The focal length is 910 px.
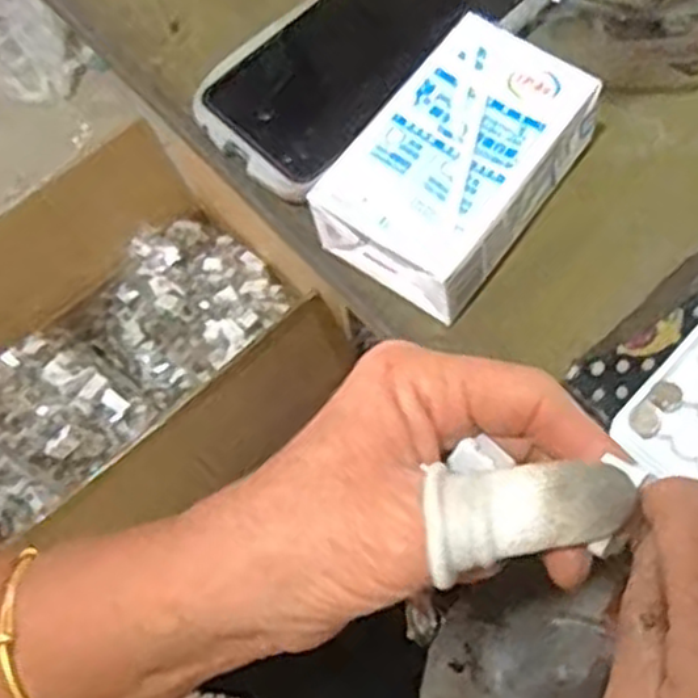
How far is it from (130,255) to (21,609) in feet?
2.53

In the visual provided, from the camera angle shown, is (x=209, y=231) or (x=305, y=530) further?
(x=209, y=231)

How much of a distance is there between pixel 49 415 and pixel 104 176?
0.24m

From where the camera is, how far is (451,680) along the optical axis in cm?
82.5

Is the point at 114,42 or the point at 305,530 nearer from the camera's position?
the point at 305,530

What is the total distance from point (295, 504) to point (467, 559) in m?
0.05

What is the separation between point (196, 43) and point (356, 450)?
267mm

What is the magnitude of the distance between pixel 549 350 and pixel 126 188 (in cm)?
70.1

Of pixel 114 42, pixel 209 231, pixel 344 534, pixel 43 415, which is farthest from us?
pixel 209 231

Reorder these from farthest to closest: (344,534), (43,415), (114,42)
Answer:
(43,415)
(114,42)
(344,534)

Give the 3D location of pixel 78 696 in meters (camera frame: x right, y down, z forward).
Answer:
(-0.075, 0.098, 0.270)

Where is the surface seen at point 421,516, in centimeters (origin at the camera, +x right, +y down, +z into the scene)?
(1.9, 4.3, 23.6)

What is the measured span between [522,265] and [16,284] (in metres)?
0.72

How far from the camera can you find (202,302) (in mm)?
977

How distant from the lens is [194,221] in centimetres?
102.5

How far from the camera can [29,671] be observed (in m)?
0.27

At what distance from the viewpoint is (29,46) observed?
1.35 metres

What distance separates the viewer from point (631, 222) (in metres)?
0.37

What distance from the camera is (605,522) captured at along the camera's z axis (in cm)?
23.5

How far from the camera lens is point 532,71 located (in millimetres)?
355

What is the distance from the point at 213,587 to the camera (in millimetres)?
247

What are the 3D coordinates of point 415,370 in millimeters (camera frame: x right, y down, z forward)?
(19, 6, 256)
